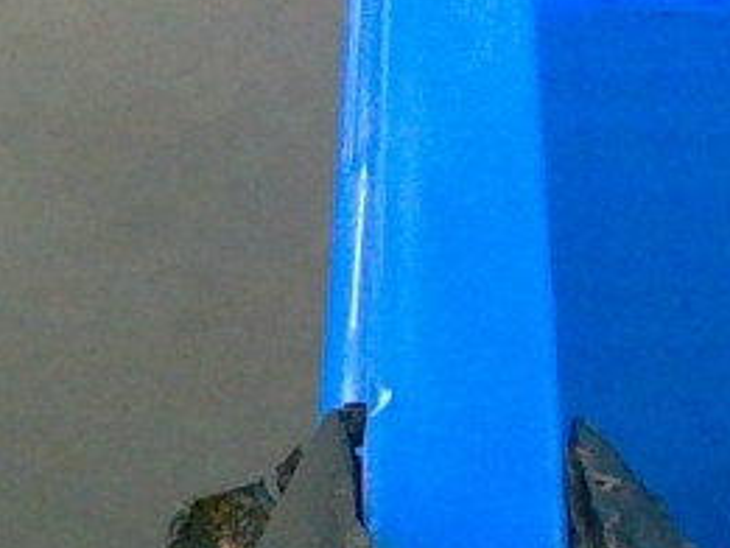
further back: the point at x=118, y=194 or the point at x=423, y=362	The point at x=118, y=194.
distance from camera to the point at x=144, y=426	49 centimeters.
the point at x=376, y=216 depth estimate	11 centimeters.
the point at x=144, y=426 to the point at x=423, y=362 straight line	41 centimeters.
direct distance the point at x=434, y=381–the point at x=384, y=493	1 centimeter.
